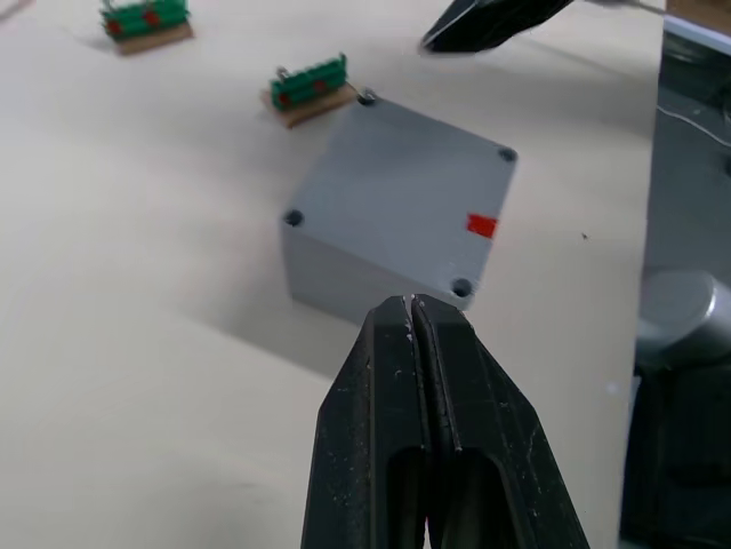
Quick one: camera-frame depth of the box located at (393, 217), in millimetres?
About 163 millimeters
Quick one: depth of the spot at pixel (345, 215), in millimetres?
About 160 millimeters
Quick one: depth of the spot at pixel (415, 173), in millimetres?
About 174 millimeters
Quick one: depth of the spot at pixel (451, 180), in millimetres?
About 174 millimeters
